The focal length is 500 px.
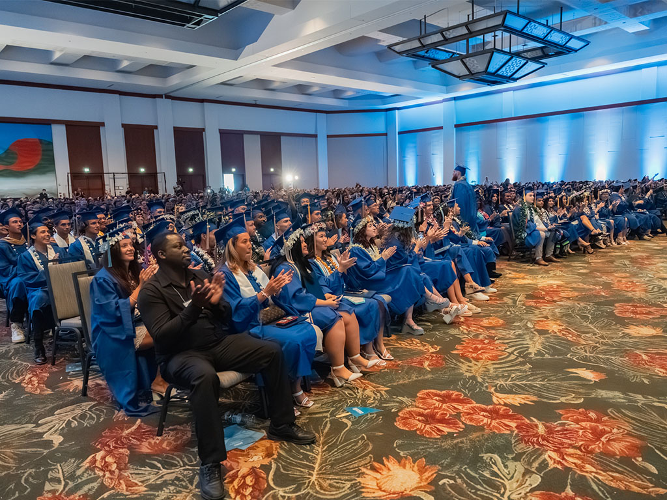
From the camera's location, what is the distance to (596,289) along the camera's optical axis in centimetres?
691

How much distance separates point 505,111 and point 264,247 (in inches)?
782

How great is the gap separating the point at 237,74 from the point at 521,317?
1375cm

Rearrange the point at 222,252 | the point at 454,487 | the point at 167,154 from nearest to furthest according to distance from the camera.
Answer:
the point at 454,487, the point at 222,252, the point at 167,154

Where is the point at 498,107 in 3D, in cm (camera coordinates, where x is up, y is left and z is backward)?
(660, -763, -2298)

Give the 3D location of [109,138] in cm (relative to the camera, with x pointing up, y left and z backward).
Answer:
(444, 895, -1991)

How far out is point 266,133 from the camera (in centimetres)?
2494

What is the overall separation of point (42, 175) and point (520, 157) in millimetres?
19943

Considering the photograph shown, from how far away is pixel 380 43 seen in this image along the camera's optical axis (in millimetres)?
15375

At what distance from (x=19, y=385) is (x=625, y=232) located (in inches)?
483

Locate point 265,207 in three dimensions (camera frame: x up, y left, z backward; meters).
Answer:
(0.70, 1.12, -8.21)

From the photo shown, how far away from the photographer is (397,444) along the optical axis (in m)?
3.01

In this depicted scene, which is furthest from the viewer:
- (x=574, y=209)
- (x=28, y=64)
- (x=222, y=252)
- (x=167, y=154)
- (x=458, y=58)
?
(x=167, y=154)

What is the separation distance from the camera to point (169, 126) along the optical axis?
70.1 ft

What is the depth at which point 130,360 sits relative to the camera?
11.3 feet

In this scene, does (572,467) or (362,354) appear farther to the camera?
(362,354)

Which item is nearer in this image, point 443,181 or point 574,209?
point 574,209

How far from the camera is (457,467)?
2.75 metres

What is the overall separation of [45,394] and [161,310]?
180cm

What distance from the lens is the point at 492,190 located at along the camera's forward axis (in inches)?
567

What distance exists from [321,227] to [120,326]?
174 cm

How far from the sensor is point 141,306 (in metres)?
2.88

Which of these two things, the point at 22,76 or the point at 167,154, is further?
the point at 167,154
